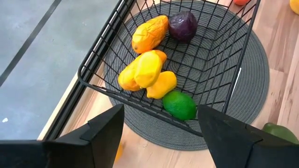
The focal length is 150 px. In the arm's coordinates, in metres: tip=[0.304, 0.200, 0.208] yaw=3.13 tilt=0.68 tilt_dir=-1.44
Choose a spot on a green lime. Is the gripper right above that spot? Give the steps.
Green lime: at (180, 105)
Where the gripper would land: (167, 123)
Gap right in the image ≈ 0.025 m
Gap up in the image ≈ 0.038 m
Image right, in the arm's axes = (cos(yaw), sin(yaw)) = (cos(3.13), sin(3.13)) = (-1.000, 0.012)
Image up, in the arm's axes = (-sin(yaw), cos(yaw)) = (-0.012, -1.000)
Move = gap right · image right + gap up · image up = 0.025 · (-1.000, 0.012) + 0.038 · (-0.012, -1.000) = (-0.025, -0.038) m
Target = tip + move = (0.304, 0.200) + (-0.025, -0.038) = (0.279, 0.162) m
Length of the move = √((-0.025)² + (-0.038)²) = 0.045 m
Lined up (within 0.02 m)? 0.045 ≥ 0.02, so no
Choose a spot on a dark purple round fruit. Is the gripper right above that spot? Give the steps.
Dark purple round fruit: at (182, 25)
Where the gripper would land: (167, 123)
Gap right in the image ≈ 0.040 m
Gap up in the image ≈ 0.205 m
Image right, in the arm's axes = (cos(yaw), sin(yaw)) = (cos(3.13), sin(3.13)) = (-1.000, 0.012)
Image up, in the arm's axes = (-sin(yaw), cos(yaw)) = (-0.012, -1.000)
Move = gap right · image right + gap up · image up = 0.040 · (-1.000, 0.012) + 0.205 · (-0.012, -1.000) = (-0.042, -0.205) m
Target = tip + move = (0.304, 0.200) + (-0.042, -0.205) = (0.262, -0.005) m
Length of the move = √((-0.042)² + (-0.205)²) = 0.209 m
Lined up (within 0.02 m)? 0.209 ≥ 0.02, so no
